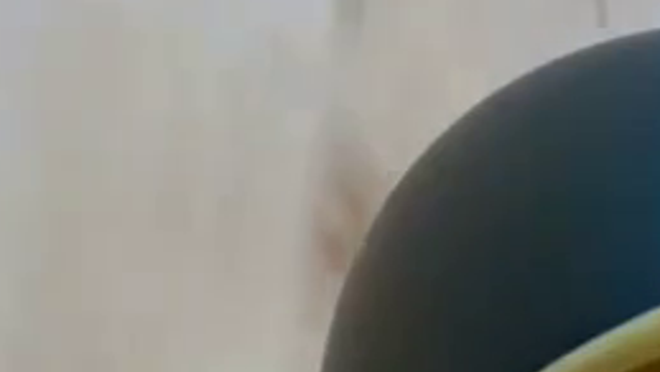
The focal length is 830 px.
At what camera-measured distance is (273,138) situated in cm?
29.5

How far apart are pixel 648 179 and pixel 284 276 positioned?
0.228 meters

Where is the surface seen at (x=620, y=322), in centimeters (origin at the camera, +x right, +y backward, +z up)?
(2.3, -6.7, -1.1)

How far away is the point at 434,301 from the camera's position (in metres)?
0.083

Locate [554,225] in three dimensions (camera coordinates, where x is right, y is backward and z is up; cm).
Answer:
(2.0, -7.8, -0.4)

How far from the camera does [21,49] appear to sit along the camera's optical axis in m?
0.279

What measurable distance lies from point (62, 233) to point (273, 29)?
0.102 meters

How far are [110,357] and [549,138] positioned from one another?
0.769ft

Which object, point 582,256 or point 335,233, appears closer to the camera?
point 582,256

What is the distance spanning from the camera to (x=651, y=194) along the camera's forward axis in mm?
75

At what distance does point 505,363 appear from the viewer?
0.231 feet

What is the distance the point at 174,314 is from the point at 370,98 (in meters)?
0.104

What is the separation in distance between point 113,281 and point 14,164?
0.053 meters

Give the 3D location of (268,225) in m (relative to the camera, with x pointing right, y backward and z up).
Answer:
(-0.023, -0.296, -0.015)

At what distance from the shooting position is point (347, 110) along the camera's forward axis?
29.9 cm

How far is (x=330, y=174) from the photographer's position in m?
0.299

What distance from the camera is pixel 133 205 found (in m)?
0.288

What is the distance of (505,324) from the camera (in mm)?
73
